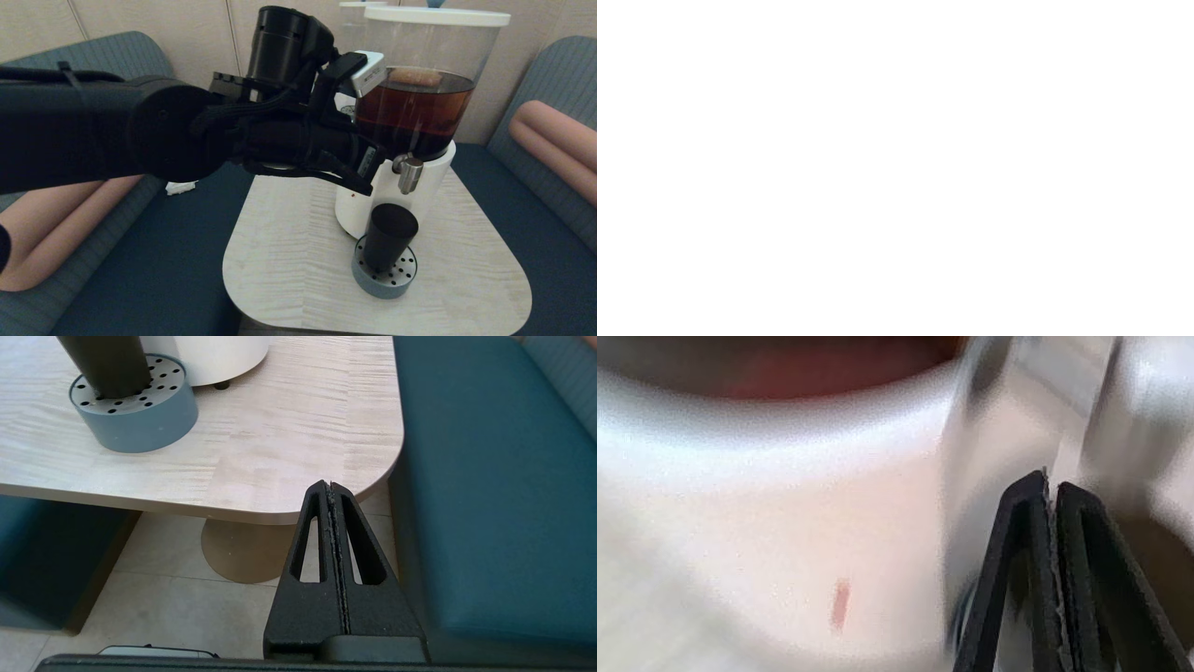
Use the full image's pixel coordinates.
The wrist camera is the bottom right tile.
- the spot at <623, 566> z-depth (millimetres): 430
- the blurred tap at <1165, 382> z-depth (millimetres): 140
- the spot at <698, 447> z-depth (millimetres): 180
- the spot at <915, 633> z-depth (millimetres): 305
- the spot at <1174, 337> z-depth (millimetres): 145
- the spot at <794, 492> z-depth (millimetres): 182
